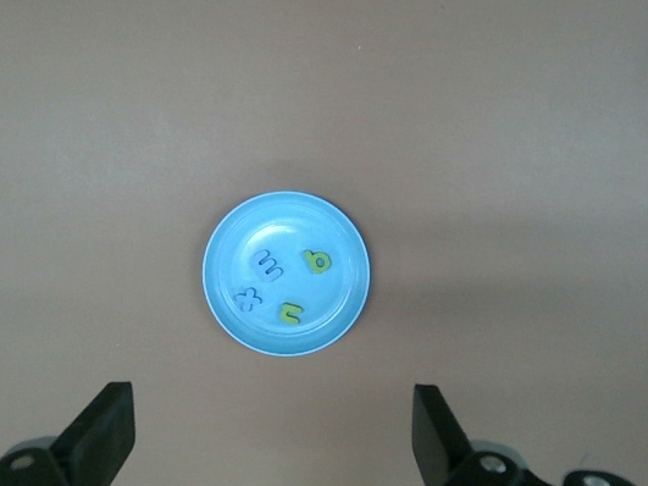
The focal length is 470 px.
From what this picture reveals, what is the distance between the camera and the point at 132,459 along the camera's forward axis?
61.0 centimetres

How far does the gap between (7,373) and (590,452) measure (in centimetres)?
76.3

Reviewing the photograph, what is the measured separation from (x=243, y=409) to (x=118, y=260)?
0.809 feet

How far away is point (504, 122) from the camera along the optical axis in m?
0.584

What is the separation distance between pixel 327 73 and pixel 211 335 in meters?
0.353

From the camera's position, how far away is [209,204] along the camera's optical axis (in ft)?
1.891

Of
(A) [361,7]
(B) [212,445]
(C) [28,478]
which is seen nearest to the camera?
(C) [28,478]

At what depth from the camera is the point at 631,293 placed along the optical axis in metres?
0.616

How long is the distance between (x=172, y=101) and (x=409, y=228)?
1.078 feet

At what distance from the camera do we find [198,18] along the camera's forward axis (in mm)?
552

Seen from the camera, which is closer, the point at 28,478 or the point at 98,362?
the point at 28,478

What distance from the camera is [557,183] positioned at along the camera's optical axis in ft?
1.952

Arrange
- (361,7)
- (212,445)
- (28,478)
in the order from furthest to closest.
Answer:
(212,445) > (361,7) > (28,478)

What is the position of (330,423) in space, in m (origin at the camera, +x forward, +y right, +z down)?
(0.615, 0.007, 0.232)

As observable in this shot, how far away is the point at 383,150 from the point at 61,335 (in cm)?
46.7

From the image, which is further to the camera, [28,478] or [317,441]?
[317,441]

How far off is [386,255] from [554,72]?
30.2 cm

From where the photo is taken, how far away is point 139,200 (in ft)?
1.876

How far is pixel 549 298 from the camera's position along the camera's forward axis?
61.1cm

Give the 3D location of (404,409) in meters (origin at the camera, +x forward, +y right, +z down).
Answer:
(0.617, 0.103, 0.214)

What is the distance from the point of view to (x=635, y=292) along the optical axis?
2.020ft

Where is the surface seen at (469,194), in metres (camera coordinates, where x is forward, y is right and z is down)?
(0.591, 0.179, -0.060)
